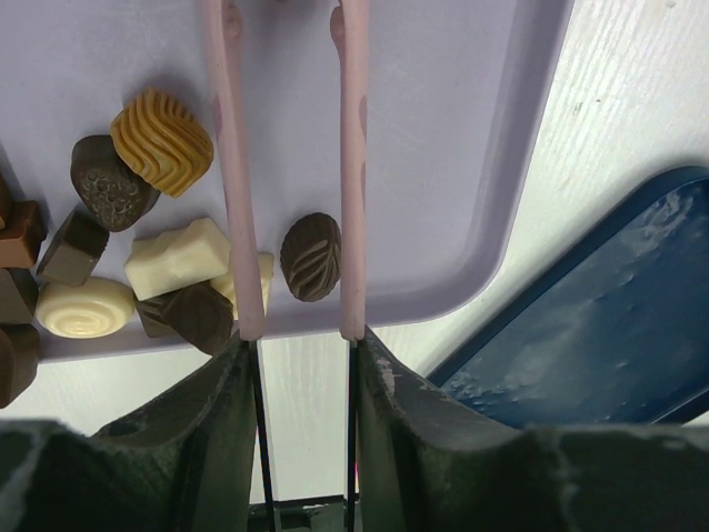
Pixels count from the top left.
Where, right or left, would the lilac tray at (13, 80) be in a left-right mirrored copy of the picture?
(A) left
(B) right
B
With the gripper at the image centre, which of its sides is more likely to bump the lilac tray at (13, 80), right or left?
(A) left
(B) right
A
